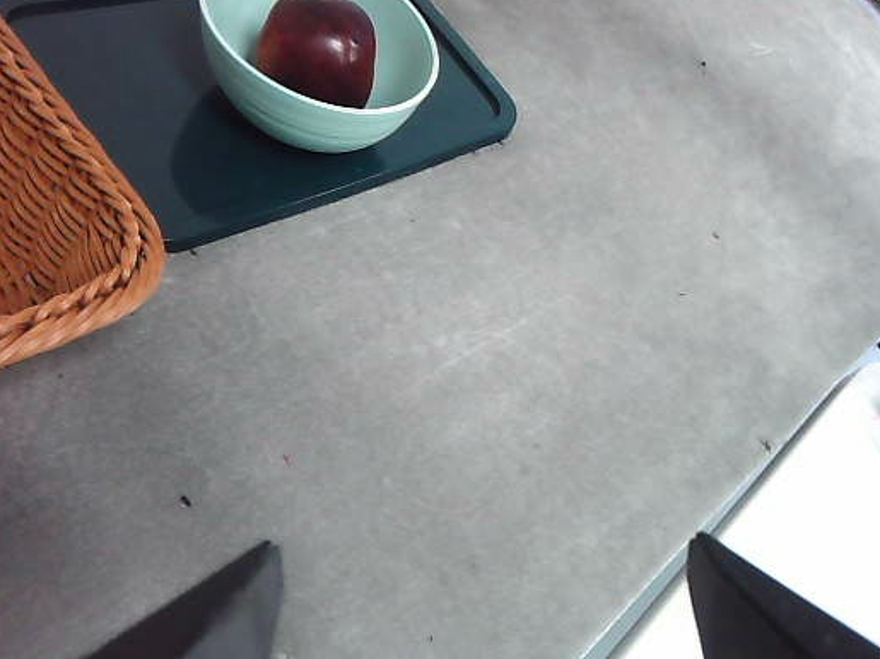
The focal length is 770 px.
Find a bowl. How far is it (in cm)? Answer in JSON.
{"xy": [238, 14], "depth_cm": 40.9}
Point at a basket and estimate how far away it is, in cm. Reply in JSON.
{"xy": [23, 219], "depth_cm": 31.2}
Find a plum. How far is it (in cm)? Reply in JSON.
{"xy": [318, 45], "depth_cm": 38.4}
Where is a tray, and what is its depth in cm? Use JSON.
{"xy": [187, 152], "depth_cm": 38.7}
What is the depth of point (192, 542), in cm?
30.2
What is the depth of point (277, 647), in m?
0.296
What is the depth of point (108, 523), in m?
0.293
